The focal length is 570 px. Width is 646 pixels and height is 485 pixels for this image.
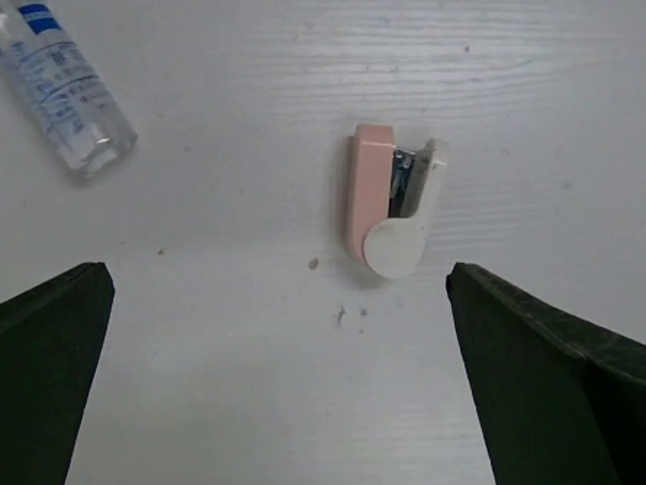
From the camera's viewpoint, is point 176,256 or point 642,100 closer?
point 176,256

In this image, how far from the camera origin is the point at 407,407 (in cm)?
27.1

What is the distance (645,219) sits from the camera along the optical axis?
280 millimetres

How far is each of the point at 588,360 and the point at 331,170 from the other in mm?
188

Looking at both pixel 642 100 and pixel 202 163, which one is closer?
pixel 202 163

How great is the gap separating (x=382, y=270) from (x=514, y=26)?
13.6 cm

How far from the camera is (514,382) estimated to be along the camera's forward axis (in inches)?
4.34

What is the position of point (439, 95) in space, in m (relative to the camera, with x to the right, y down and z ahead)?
(0.055, -0.070, 0.267)

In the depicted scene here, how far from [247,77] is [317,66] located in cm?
3.3

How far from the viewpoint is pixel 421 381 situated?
0.271 m

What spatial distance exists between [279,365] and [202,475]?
61 millimetres

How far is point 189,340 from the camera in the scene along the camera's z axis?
0.849 feet

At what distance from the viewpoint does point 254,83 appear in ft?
0.845

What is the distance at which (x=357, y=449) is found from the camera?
269 mm

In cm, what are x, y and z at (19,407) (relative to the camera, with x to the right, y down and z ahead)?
(-5.5, 3.0, 10.2)

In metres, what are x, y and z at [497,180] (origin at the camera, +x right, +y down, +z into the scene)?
(0.082, -0.029, 0.271)

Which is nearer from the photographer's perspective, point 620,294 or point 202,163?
point 202,163

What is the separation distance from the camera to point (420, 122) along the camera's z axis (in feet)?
0.874

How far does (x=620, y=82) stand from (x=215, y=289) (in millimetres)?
219

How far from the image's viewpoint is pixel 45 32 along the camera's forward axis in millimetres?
222

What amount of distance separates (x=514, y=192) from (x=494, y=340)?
0.550 feet
